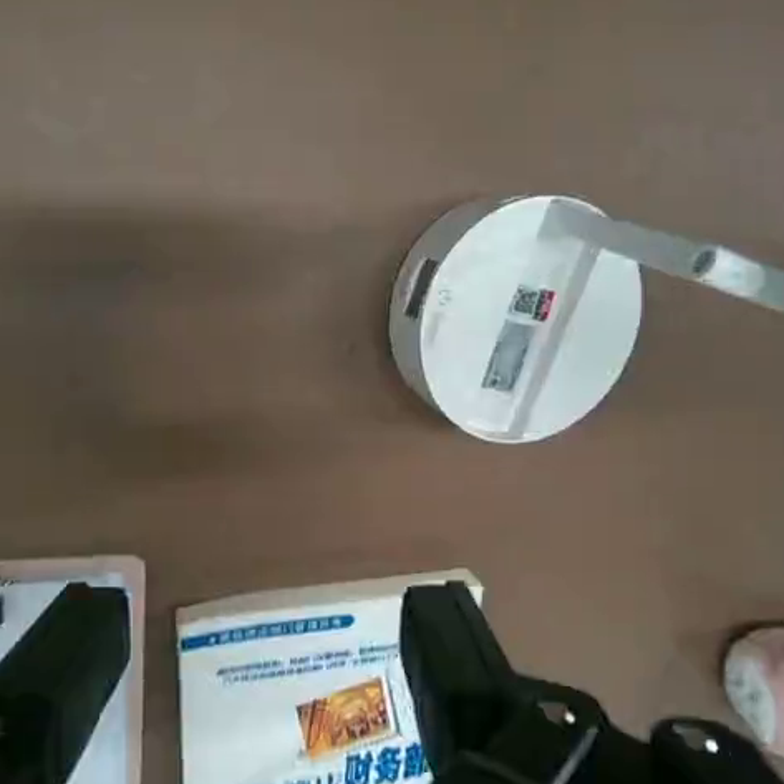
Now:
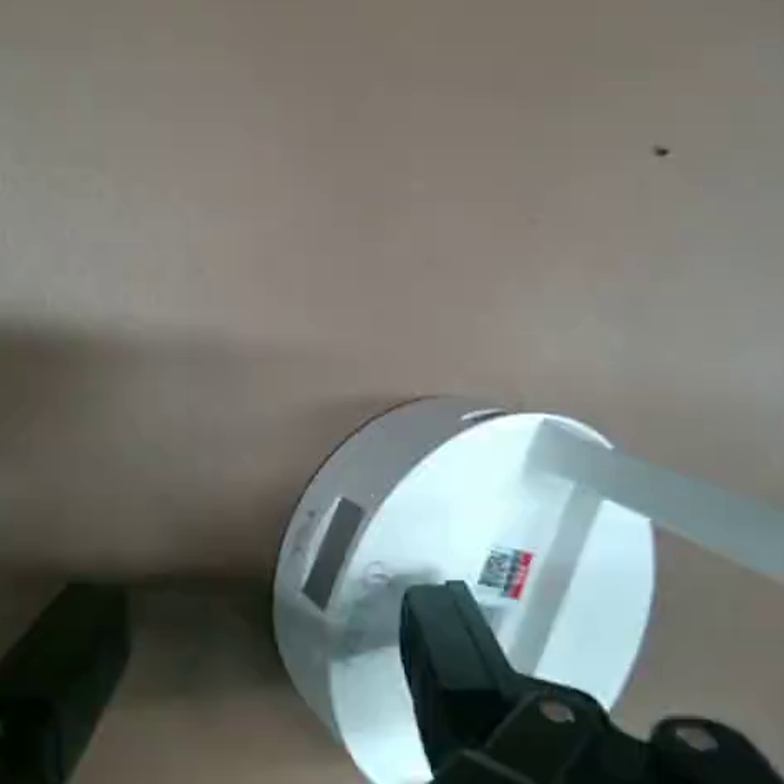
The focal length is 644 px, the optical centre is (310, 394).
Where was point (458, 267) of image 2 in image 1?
[503, 101]
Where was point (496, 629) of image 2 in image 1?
[529, 340]
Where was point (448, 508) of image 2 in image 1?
[489, 259]
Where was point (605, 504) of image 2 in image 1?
[602, 253]
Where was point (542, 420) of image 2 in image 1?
[552, 200]
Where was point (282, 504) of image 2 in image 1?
[391, 269]
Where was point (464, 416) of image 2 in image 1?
[500, 202]
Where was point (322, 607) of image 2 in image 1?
[415, 320]
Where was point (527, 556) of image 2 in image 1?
[551, 293]
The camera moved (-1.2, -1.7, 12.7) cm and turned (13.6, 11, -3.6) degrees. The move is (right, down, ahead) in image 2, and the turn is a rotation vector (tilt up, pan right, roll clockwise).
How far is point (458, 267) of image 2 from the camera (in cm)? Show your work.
In image 1: (503, 101)
Lens distortion: small
Without the rotation = (503, 101) rotated by (-13.6, -11, 3.6) degrees = (376, 285)
Disparity in x = 376 − 458 = -82 px
Pixels from centre = 376 − 310 = 66 px
Depth = (focal length × move right − pixels from centre × move ahead) / disparity = (644 × (-1.2) − 66 × 12.7) / (-82) = (-772.8 − 838.2) / (-82) = -1611 / (-82) = 19.6 cm
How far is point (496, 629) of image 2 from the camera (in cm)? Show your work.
In image 1: (529, 340)
Lens distortion: small
Without the rotation = (529, 340) rotated by (-13.6, -11, 3.6) degrees = (397, 503)
Disparity in y = 503 − 629 = -126 px
Pixels from centre = 503 − 394 = 109 px
Depth = (focal length × move down − pixels from centre × move ahead) / disparity = (644 × (-1.7) − 109 × 12.7) / (-126) = (-1094.8 − 1384.3) / (-126) = -2479.1 / (-126) = 19.7 cm
